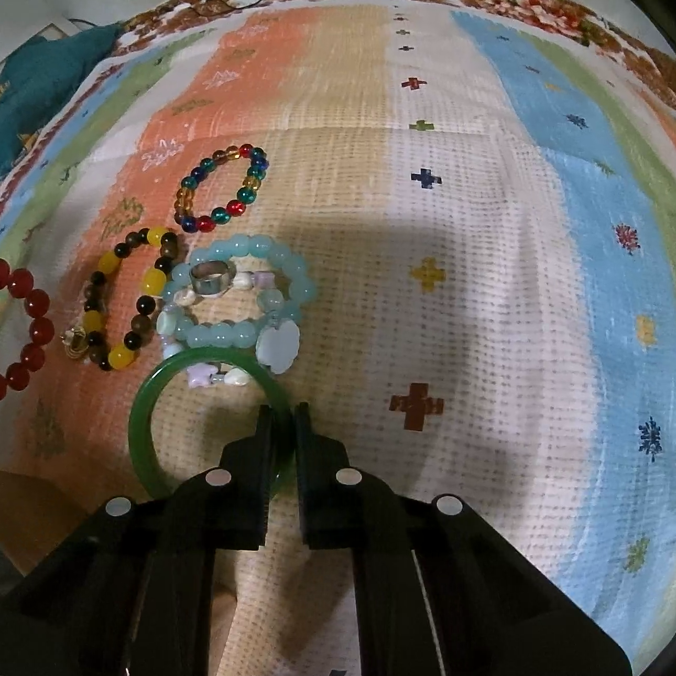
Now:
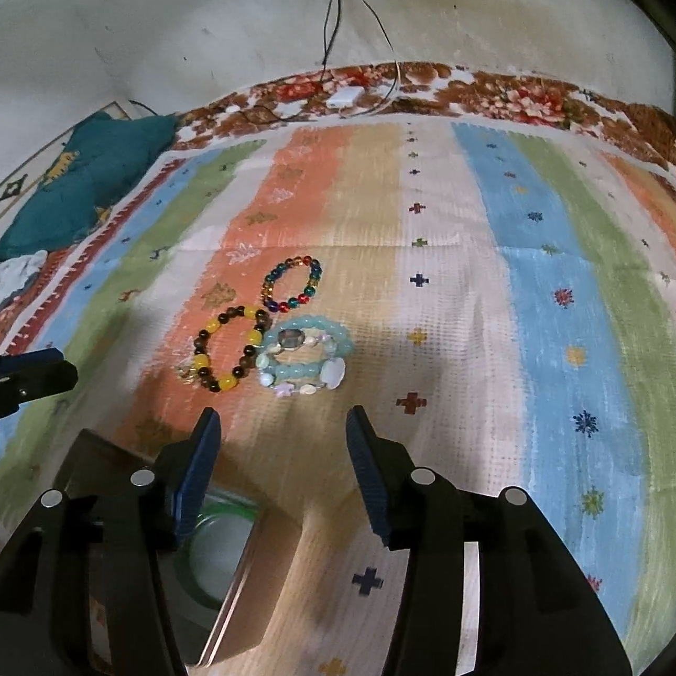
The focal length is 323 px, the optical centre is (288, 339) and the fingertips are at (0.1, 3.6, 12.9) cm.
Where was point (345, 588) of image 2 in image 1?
out of view
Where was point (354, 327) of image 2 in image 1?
[318, 252]
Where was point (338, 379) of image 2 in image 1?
[290, 355]
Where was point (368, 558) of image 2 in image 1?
[333, 660]
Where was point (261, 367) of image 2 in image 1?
[163, 334]
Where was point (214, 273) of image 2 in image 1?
[123, 185]
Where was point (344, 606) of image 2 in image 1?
out of view
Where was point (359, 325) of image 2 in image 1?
[327, 250]
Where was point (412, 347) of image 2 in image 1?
[420, 292]
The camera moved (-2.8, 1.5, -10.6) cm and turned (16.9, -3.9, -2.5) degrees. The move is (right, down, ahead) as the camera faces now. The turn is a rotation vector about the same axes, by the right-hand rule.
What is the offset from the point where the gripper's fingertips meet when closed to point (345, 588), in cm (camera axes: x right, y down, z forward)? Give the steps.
Same point in image 1: out of view, so can't triangulate
Depth ≈ 13.8 cm
Right of the camera ≈ 3.2 cm
Down from the camera ≈ 13.8 cm
From the fingertips = (right, down, depth) − fingertips = (3.2, 13.8, 13.8) − (0.1, 3.6, 12.9) = (3.1, 10.2, 0.9) cm
Would closing now pinch that exact spot? no
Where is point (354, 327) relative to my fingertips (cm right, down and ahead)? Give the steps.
Same point in image 1: (318, 252)
Lens distortion: small
Without the rotation = (318, 252) rotated by (-16.9, 3.9, 2.5) degrees = (341, 351)
Parallax in y = 351 − 327 = 24 px
Pixels from centre = 351 − 339 = 12 px
Depth = (focal length × move down − pixels from centre × move ahead) / parallax = (323 × 1.5 − 12 × (-10.6)) / 24 = (484.5 − (-127.2)) / 24 = 611.7 / 24 = 25.5 cm
Right of the camera = (x − centre x) × depth / focal length = (354 − 288) × 25.5 / 323 = 5.2 cm
Down from the camera = (y − centre y) × depth / focal length = (327 − 339) × 25.5 / 323 = -0.9 cm
From the fingertips = (right, down, depth) − fingertips = (5.2, -0.9, 25.5) − (0.1, 3.6, 12.9) = (5.1, -4.5, 12.6) cm
Would closing now pinch that exact spot? no
